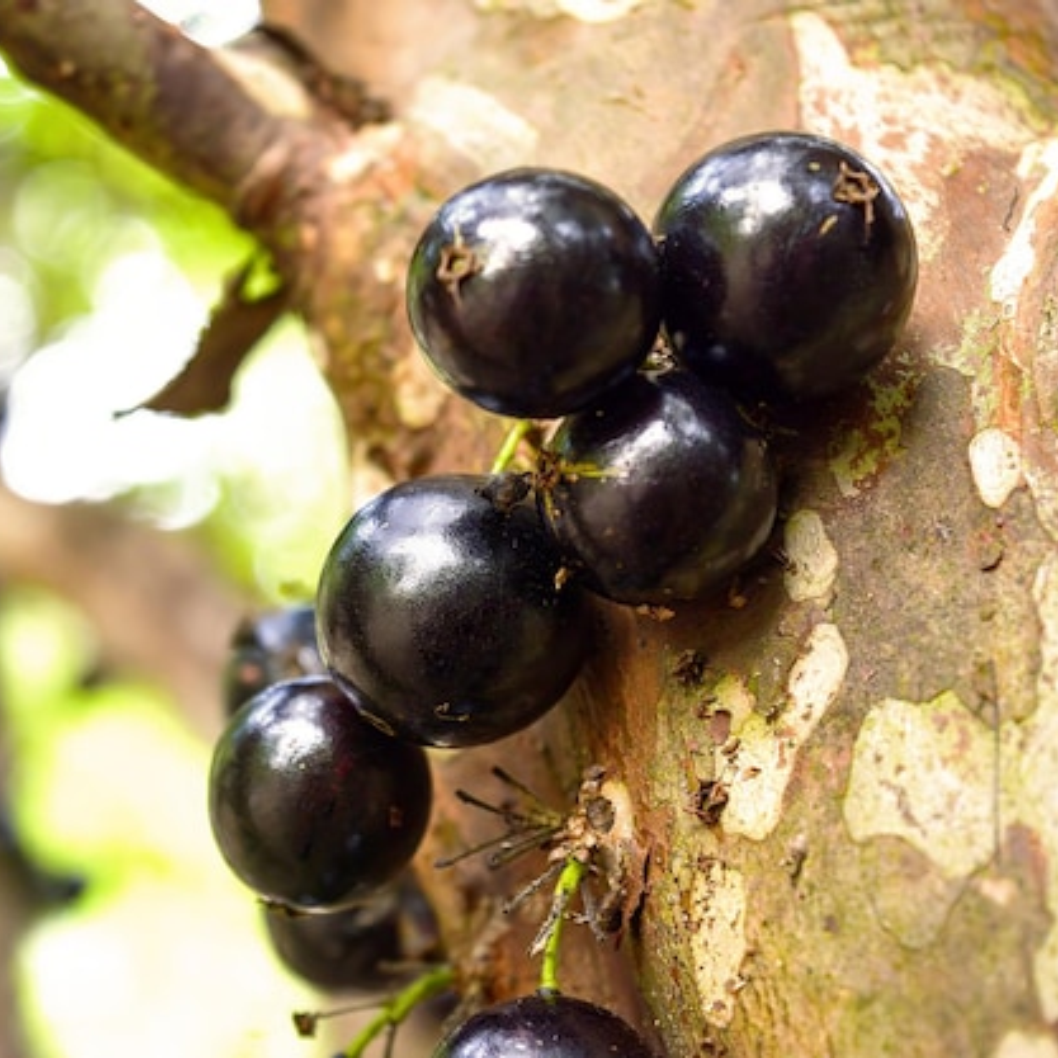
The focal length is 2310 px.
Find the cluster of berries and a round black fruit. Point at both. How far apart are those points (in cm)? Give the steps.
Cluster of berries: pixel (569, 521), depth ≈ 20.4 cm
Round black fruit: pixel (450, 610), depth ≈ 20.6 cm
Gap in the image plane ≈ 1.3 cm
Depth gap = 20.6 - 20.4 = 0.2 cm
Distance = √(gap in the image plane² + depth gap²) = √(1.3² + 0.2²) = 1.3 cm
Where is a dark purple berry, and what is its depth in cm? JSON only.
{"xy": [785, 265], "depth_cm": 20.0}
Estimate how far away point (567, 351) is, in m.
0.199
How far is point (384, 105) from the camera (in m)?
0.274
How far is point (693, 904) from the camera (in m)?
0.201
